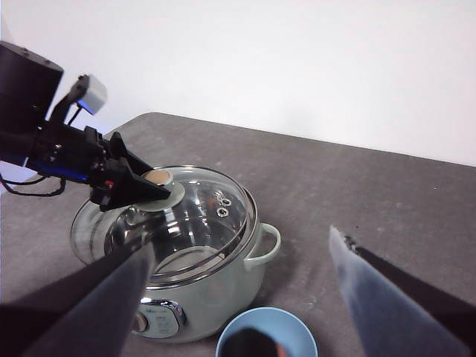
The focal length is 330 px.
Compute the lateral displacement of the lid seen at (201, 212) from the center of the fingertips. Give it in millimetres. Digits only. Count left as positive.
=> 70
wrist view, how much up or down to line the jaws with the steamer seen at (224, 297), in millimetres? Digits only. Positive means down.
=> 223
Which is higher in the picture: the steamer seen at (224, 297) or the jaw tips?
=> the jaw tips
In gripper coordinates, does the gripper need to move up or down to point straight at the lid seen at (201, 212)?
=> down
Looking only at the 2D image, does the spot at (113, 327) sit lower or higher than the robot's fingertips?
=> lower
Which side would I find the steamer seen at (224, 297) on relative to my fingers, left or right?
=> left
